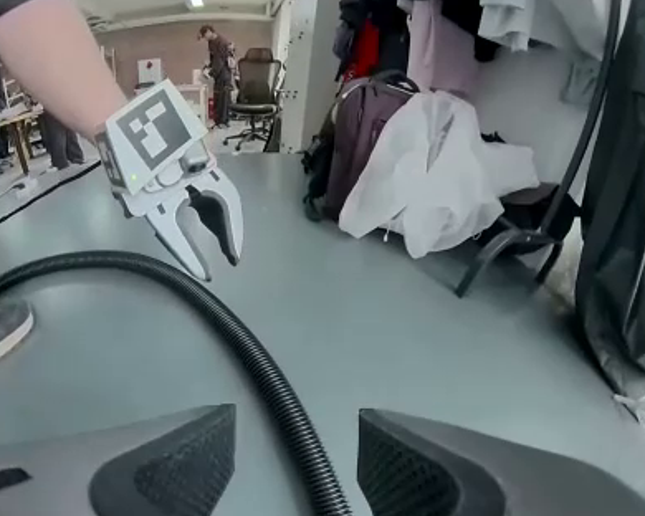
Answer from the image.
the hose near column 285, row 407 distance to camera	262 millimetres.
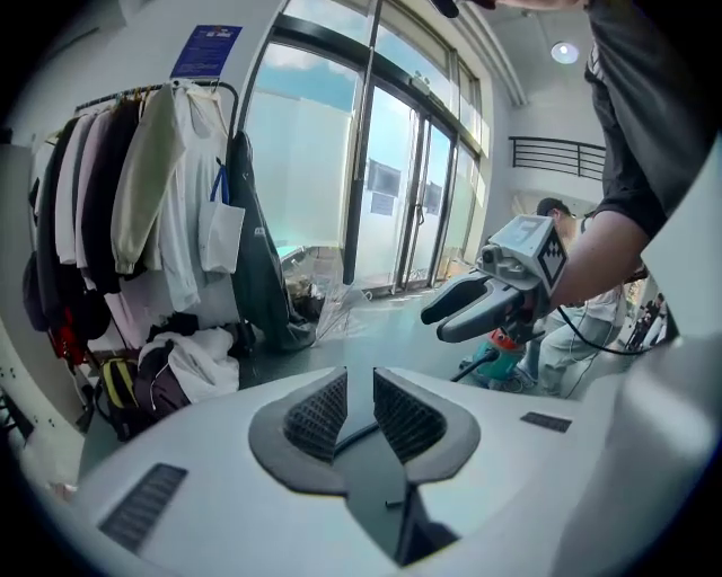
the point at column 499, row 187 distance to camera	2483 millimetres.
